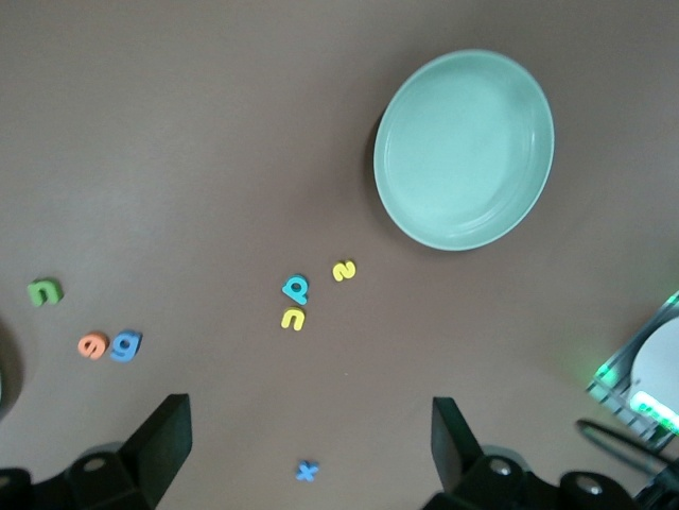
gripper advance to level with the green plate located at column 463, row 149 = 29.2 cm
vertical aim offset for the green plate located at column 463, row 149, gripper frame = 14.2 cm up
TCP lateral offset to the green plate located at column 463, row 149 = 14.3 cm to the right
